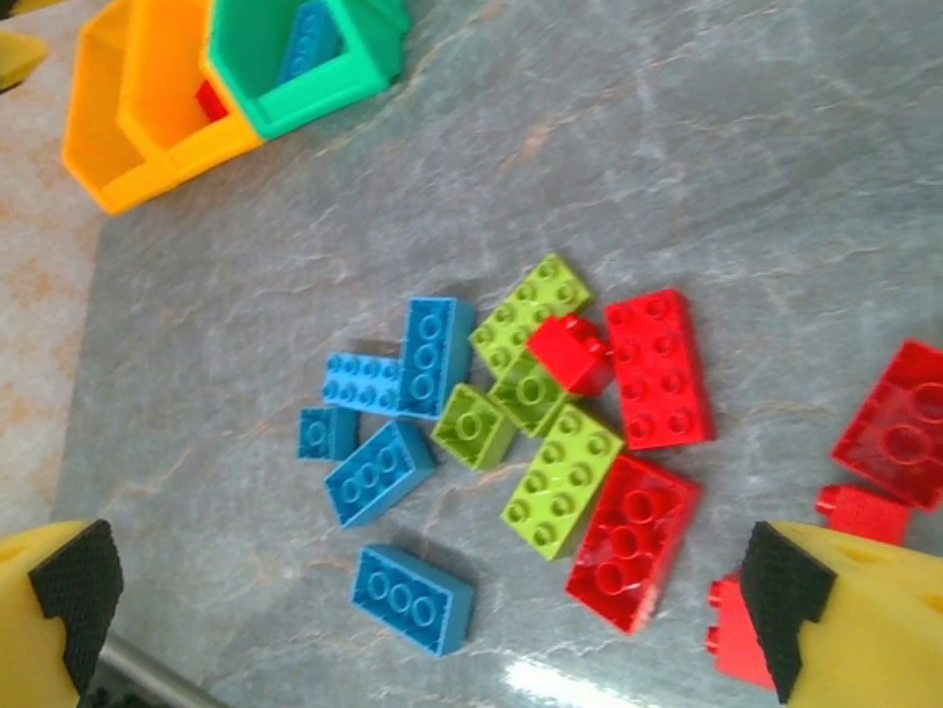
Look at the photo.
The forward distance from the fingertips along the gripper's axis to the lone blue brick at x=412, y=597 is 15.8 centimetres.
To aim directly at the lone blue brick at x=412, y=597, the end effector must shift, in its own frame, down.
